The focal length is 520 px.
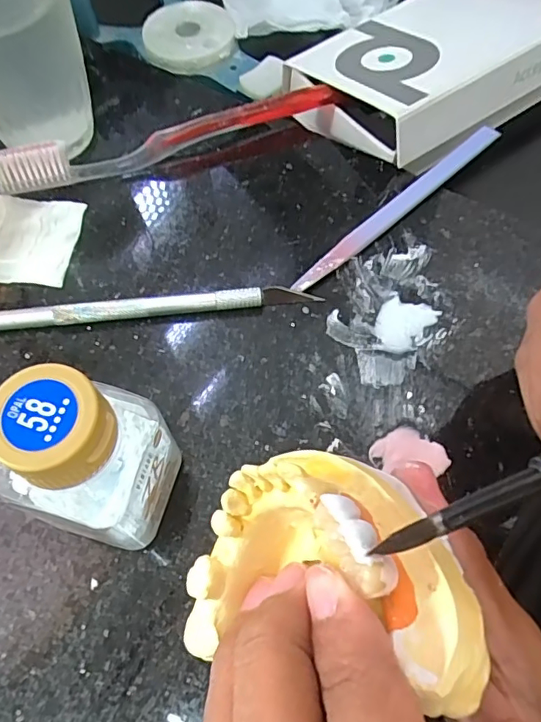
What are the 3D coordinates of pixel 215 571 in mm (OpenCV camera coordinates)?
(-14, 54, 130)

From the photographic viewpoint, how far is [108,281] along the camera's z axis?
0.763ft

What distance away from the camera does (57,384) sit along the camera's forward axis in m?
0.131

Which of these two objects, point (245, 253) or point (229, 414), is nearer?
point (229, 414)

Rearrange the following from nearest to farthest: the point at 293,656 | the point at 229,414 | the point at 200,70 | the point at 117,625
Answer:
the point at 293,656 < the point at 117,625 < the point at 229,414 < the point at 200,70

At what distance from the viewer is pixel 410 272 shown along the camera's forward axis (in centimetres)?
23.3

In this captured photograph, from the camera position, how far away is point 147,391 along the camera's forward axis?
0.209 m

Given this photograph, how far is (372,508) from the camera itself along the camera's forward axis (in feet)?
0.407

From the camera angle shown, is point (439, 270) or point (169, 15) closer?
point (439, 270)

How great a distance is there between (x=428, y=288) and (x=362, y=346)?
0.041 metres

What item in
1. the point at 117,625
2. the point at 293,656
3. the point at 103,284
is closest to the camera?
the point at 293,656

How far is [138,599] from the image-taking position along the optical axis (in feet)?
0.564

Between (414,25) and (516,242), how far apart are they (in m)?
0.138

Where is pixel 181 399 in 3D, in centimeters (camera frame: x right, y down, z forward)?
(-3.6, 1.5, 20.7)

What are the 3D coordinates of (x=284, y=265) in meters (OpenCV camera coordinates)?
(0.006, -0.043, 0.237)

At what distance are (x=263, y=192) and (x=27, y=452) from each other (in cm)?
17.8

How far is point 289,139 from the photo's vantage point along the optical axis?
0.275 meters

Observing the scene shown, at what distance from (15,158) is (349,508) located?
221mm

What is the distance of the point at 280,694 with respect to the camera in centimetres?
9.3

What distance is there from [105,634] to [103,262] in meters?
0.155

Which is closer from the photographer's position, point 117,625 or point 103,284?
point 117,625

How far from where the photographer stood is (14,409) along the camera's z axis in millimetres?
128

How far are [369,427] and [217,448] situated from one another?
5.9cm
